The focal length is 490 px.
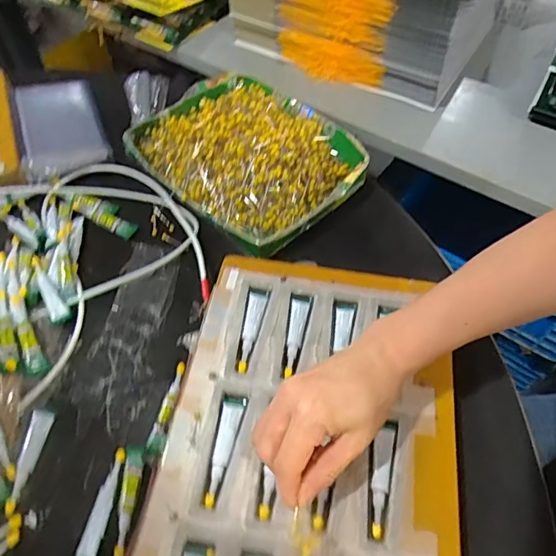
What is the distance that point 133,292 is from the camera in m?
0.516

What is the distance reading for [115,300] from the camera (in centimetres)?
51.2

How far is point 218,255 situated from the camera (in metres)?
0.558

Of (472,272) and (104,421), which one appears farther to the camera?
(104,421)

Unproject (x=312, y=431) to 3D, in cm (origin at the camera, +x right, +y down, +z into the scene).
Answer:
(2.1, 9.7, 30.8)

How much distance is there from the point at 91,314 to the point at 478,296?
0.366 meters

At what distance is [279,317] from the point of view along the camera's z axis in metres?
0.458

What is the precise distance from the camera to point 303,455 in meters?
0.310

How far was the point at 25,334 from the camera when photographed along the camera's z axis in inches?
18.48

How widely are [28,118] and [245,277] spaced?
1.296ft

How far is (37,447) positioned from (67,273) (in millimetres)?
180

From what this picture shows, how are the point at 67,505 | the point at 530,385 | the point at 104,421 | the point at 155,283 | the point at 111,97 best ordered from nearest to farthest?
the point at 67,505, the point at 104,421, the point at 155,283, the point at 111,97, the point at 530,385

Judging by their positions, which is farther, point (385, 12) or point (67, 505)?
point (385, 12)

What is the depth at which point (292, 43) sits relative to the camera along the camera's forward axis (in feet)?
2.387

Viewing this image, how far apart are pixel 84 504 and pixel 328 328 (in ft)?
0.829

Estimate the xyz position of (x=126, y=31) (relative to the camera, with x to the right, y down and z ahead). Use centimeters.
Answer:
(-25.2, -41.0, 81.3)

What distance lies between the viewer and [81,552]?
1.223ft

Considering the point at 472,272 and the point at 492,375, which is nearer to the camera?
the point at 472,272

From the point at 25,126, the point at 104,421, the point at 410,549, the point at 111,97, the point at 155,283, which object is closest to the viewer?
the point at 410,549

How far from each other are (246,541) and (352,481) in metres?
0.088

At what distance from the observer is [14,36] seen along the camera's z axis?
1.186 m

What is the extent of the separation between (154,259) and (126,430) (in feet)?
0.619

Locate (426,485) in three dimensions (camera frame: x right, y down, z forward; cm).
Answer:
(11.3, 15.8, 37.3)
